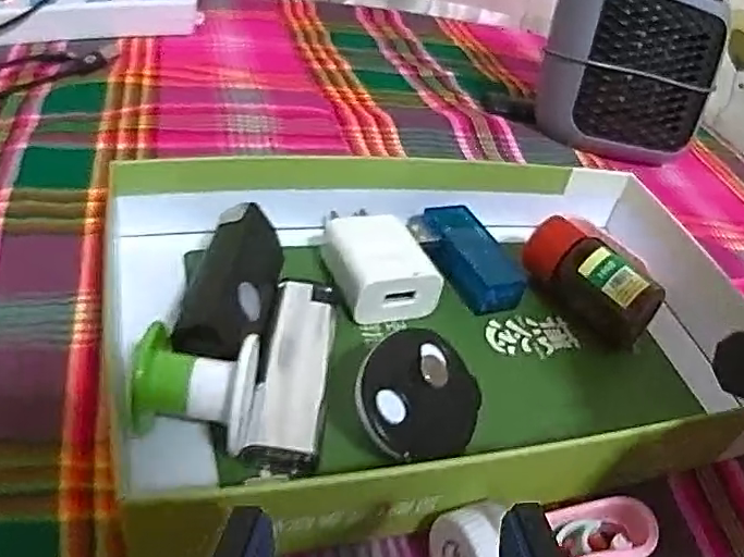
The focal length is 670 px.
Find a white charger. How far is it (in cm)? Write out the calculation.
Position in the image: (383, 270)
Endpoints: (338, 286), (420, 245)
Span in the image = √((420 − 338)² + (286 − 245)²) = 92 px
Real span ≈ 3.4 cm
Distance = focal length × real span ÷ span in the image = 670 × 3.4 ÷ 92 = 24.8 cm
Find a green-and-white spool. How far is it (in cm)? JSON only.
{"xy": [198, 384], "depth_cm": 17.4}
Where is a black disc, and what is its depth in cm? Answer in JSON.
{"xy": [416, 397], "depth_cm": 19.7}
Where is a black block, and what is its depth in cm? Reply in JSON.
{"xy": [226, 281], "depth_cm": 19.8}
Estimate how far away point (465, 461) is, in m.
0.162
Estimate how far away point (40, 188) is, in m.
0.261
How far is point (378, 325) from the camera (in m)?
0.241
